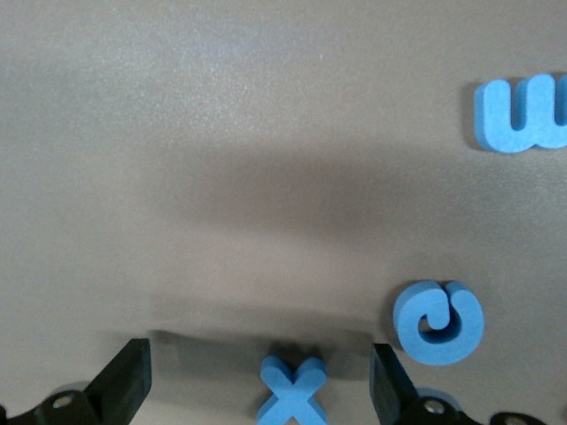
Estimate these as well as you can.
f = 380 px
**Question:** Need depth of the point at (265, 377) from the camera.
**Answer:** Somewhere near 14.5 centimetres.

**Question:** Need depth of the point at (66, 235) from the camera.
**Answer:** Somewhere near 14.6 centimetres.

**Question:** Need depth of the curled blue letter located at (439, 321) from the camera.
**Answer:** Somewhere near 13.7 centimetres.

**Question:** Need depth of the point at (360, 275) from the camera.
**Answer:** Somewhere near 14.3 centimetres.

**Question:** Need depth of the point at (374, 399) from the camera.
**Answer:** Somewhere near 14.1 centimetres.

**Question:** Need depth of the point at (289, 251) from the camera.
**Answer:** Somewhere near 14.3 centimetres.

